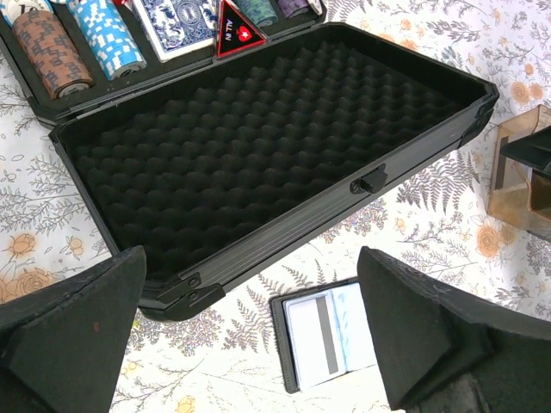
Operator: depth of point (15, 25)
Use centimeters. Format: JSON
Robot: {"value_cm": 30.4}
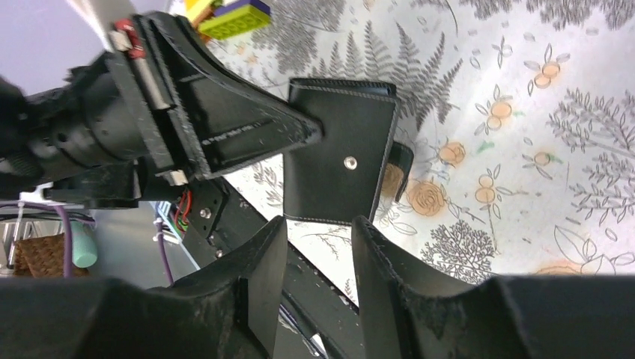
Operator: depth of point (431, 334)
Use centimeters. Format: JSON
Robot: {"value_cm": 5.1}
